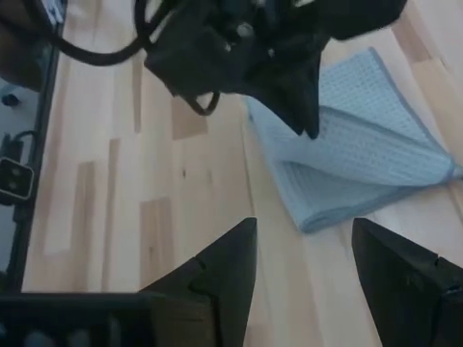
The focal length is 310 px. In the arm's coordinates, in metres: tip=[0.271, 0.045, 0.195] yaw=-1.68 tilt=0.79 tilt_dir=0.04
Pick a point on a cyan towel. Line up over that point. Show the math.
Cyan towel: at (375, 158)
Going straight down, the gripper lands at: (318, 282)
Error right in the image ≈ 0.057 m
Error up in the image ≈ 0.101 m
Image right, in the arm's axes = (cos(yaw), sin(yaw)) = (cos(-1.68), sin(-1.68)) = (-0.109, -0.994)
Image up, in the arm's axes = (-sin(yaw), cos(yaw)) = (0.994, -0.109)
Move = error right * image right + error up * image up = 0.057 * (-0.109, -0.994) + 0.101 * (0.994, -0.109) = (0.094, -0.068) m
Goal = tip + move = (0.271, 0.045) + (0.094, -0.068) = (0.365, -0.023) m
Distance to move = sqrt(0.094^2 + (-0.068)^2) = 0.116 m
Lined up to begin with (within 0.02 m)? 0.116 >= 0.02, so no
